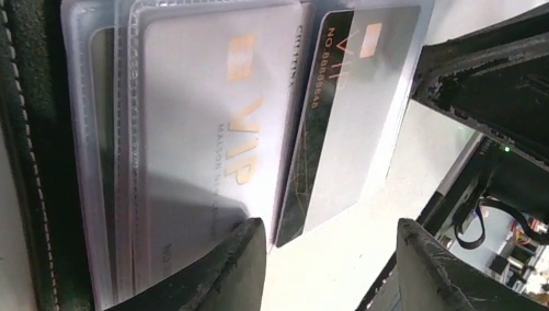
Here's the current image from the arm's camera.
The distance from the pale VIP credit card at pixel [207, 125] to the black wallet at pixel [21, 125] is 0.040 meters.
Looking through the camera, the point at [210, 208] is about 0.134 meters away.
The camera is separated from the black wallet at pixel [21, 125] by 0.091 meters.
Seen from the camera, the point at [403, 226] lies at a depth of 0.135 meters.
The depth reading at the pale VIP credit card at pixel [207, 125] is 0.118 meters.
